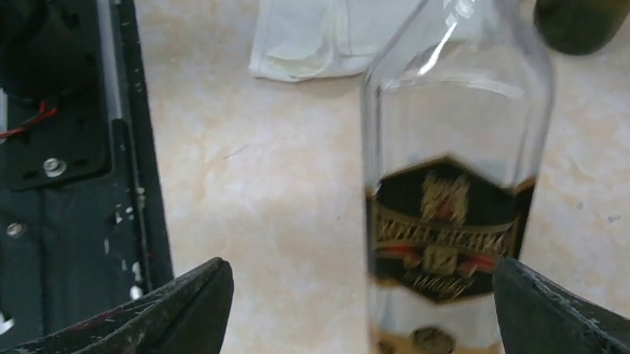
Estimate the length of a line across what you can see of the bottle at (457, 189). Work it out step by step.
Actual span: about 6.0 cm
Edges: (366, 189), (533, 189)
Span in the image = 533 - 366 = 167 px
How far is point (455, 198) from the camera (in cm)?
16.2
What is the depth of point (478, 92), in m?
0.152
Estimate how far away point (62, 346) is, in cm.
7.8
